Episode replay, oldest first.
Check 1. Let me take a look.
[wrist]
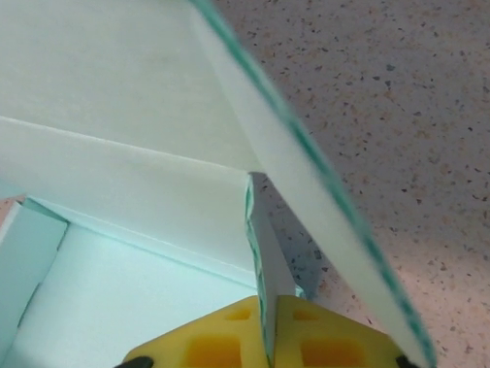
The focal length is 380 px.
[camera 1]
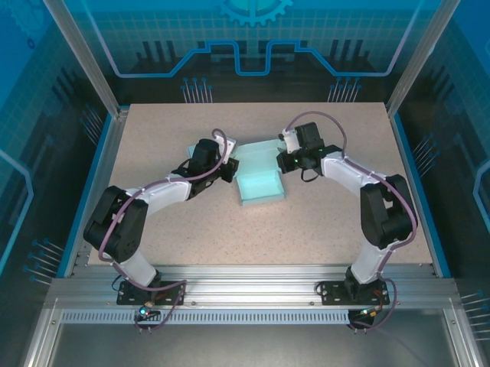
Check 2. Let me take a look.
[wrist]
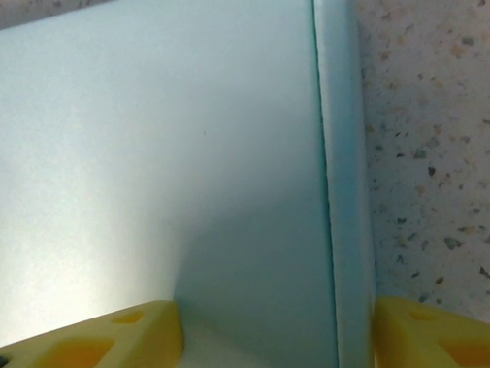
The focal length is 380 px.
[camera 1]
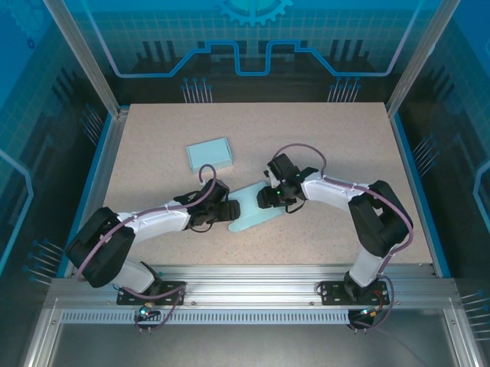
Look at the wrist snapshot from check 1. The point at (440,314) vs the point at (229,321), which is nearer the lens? the point at (229,321)
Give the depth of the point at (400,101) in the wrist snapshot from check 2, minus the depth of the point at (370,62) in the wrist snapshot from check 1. -98 mm
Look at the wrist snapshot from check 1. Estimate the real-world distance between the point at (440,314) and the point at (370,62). 131 mm
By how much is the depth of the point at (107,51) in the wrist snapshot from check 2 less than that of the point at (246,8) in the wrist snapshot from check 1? 141 mm
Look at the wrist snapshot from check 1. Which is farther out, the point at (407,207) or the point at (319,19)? the point at (319,19)
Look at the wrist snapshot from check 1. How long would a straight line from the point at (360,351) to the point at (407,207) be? 129 mm
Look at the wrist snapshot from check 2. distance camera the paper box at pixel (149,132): 89 mm
